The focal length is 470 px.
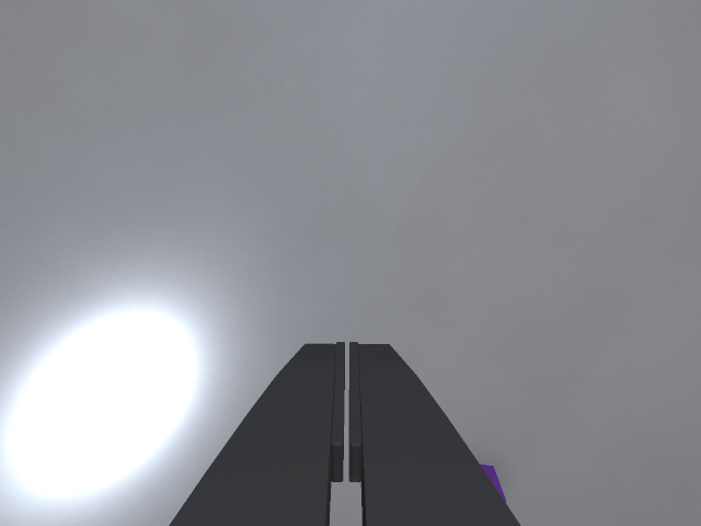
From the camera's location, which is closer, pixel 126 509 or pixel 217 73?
pixel 217 73

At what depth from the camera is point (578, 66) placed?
0.352ft

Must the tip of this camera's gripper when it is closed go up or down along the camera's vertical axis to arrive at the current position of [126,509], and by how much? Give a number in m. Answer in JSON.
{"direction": "down", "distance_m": 0.058}

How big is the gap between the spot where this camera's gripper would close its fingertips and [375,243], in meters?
0.033

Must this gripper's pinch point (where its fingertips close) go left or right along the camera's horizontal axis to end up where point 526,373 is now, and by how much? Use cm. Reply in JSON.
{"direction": "right", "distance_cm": 5.0}

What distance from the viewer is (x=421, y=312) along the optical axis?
0.127m

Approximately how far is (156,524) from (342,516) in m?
0.060

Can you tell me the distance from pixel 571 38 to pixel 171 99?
93mm

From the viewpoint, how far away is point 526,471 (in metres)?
0.141

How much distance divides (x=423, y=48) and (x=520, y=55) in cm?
2.2

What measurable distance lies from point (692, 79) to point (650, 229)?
3.5 centimetres

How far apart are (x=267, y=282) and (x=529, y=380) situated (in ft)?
0.255

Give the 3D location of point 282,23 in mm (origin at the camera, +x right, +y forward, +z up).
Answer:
(-15, 106, 54)

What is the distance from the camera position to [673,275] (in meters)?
0.121

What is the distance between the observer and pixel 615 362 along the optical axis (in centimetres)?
12.9

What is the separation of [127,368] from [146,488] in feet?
0.139

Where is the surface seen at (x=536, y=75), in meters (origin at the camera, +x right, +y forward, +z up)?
(0.043, 0.108, 0.043)

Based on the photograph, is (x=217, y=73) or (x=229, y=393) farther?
(x=229, y=393)

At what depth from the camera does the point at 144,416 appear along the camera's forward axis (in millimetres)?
140

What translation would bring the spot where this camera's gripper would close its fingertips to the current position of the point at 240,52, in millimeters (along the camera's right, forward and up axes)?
(-25, 7, 69)

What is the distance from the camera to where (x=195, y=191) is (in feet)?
0.389

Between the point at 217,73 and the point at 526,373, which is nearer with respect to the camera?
the point at 217,73

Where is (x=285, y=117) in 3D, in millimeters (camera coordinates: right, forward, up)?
(-16, 113, 35)

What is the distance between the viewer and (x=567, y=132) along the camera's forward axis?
0.112m

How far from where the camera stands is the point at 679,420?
0.441ft
